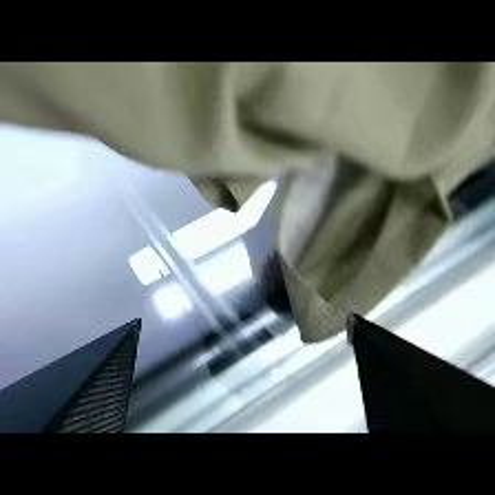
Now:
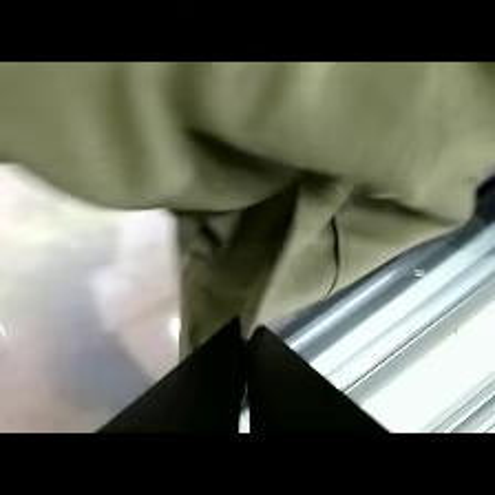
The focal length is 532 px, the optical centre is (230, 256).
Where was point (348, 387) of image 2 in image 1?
[336, 351]
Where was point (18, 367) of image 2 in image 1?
[44, 309]
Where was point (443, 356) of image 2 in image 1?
[424, 329]
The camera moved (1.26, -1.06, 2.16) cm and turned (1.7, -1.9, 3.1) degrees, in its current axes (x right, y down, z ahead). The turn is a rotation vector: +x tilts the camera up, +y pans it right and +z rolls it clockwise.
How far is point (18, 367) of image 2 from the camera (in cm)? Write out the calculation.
Match in image 1: (44, 309)
Lens distortion: small
Corrected for the turn = (44, 309) rotated by (-1.7, 1.9, -3.1) degrees = (66, 334)
Disparity in x = 66 - 18 = 48 px
Pixels from centre = 66 - 230 = -164 px
Depth = (focal length * move right - pixels from centre * move ahead) / disparity = (532 * 1.26 - (-164) * 2.16) / 48 = (670.32 - (-354.24)) / 48 = 1024.56 / 48 = 21.3 cm
